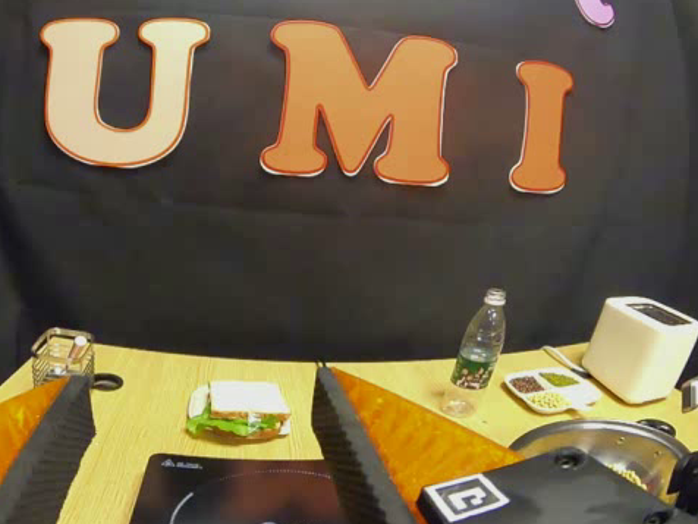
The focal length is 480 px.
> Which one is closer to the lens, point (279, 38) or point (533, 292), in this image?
Point (279, 38).
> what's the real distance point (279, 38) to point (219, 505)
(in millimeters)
Around 781 mm.
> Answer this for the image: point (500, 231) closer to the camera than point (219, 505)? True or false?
False.
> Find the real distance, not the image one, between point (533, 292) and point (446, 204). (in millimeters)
Around 320 mm.
